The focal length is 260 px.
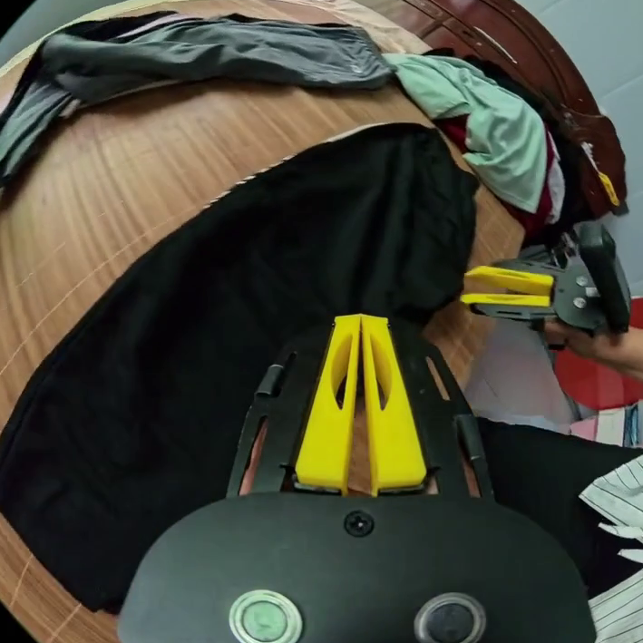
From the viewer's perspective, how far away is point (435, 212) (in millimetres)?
291

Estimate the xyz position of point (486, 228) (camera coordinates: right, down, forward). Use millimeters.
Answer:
(291, -169, 379)

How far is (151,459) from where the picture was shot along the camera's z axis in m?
0.137

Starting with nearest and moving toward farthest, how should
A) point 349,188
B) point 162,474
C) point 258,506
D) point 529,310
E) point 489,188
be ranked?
point 258,506
point 162,474
point 529,310
point 349,188
point 489,188

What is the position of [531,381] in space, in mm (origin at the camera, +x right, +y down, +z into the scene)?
(1302, 379, 1225)

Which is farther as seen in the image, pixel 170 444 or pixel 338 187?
pixel 338 187

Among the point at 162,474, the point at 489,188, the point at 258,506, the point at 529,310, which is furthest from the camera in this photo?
the point at 489,188

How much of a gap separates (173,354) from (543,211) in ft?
2.630

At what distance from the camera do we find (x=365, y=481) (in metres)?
0.184

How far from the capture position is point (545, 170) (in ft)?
1.263

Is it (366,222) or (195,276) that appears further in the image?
(366,222)

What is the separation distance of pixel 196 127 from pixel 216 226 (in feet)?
0.508

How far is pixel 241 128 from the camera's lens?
23.4 centimetres

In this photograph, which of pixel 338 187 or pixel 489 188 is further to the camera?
pixel 489 188

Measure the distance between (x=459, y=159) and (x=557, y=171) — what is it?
339 mm

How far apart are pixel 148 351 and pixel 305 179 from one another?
0.196 metres

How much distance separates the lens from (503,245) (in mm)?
392

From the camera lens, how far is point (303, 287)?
207 mm

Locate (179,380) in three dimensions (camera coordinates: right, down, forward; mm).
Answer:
(-97, 39, 158)

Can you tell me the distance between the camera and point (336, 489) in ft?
0.193

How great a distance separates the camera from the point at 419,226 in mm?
274

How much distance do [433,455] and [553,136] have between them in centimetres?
85.8

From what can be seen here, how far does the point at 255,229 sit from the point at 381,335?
0.466ft
